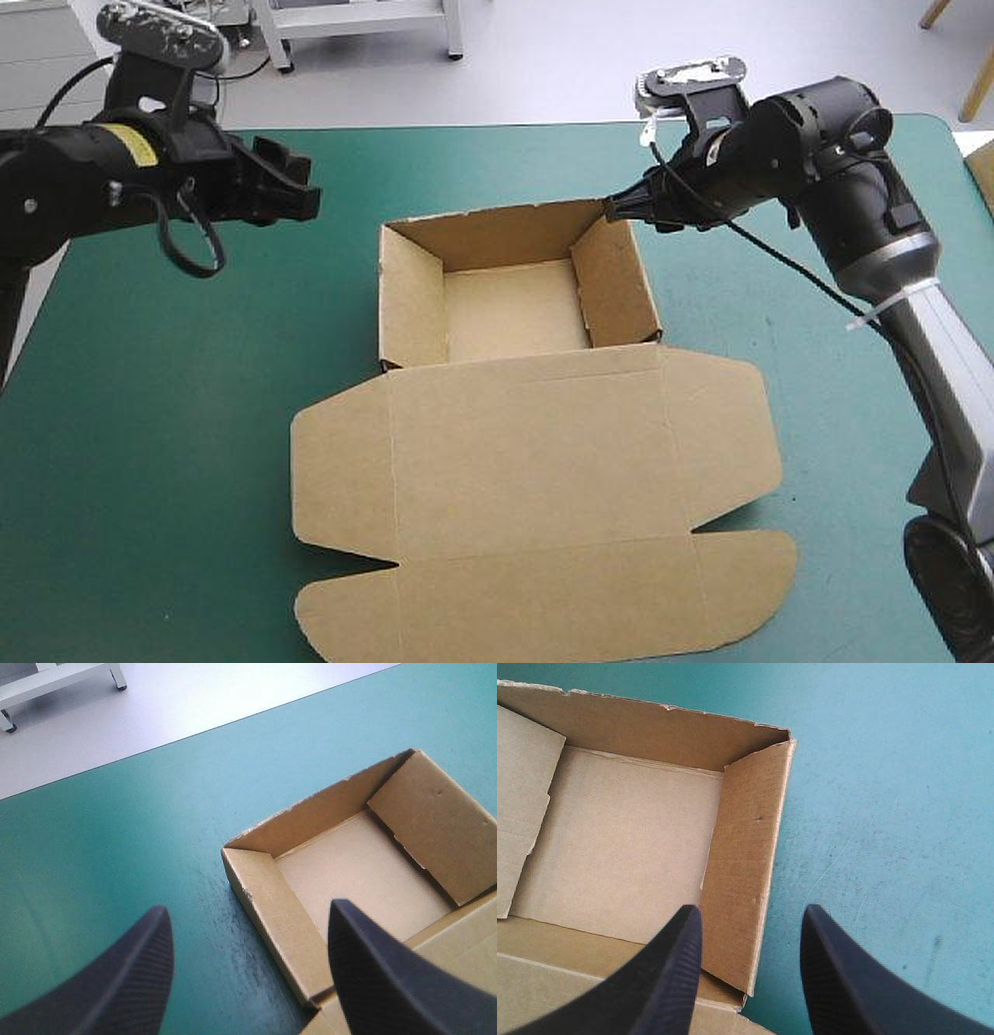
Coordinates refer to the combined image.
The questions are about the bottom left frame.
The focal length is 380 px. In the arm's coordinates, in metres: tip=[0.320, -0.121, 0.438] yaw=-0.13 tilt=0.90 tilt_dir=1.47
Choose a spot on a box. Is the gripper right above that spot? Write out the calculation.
Box: at (350, 864)
Going straight down, the gripper lands at: (264, 1023)
Error right in the image ≈ 0.127 m
Error up in the image ≈ 0.192 m
Image right, in the arm's axes = (cos(yaw), sin(yaw)) = (cos(-0.13), sin(-0.13)) = (0.992, -0.130)
Image up, in the arm's axes = (-sin(yaw), cos(yaw)) = (0.130, 0.992)
Move = error right × image right + error up × image up = 0.127 × (0.992, -0.130) + 0.192 × (0.130, 0.992) = (0.151, 0.174) m
New position = tip + move = (0.320, -0.121) + (0.151, 0.174) = (0.471, 0.053) m
Distance to move = √(0.151² + 0.174²) = 0.230 m
Lined up (within 0.02 m)? 0.230 ≥ 0.02, so no
